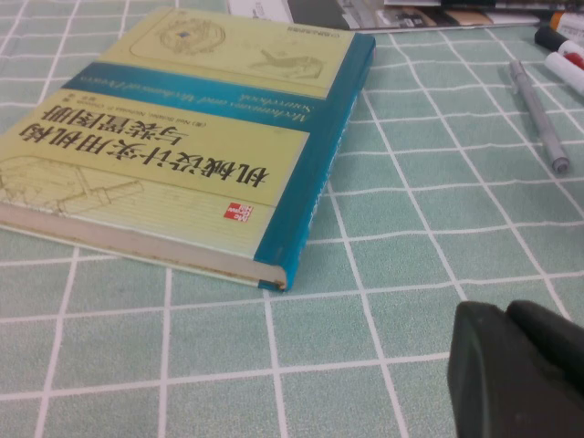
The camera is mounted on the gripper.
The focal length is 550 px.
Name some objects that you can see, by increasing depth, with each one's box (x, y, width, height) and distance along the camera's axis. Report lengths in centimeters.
- yellow and blue book: [0, 8, 375, 282]; 33.6 cm
- gray pen: [509, 60, 60, 113]; 36.7 cm
- white marker: [545, 52, 39, 44]; 44.3 cm
- white marker: [535, 26, 49, 34]; 49.3 cm
- magazine: [229, 0, 323, 32]; 53.2 cm

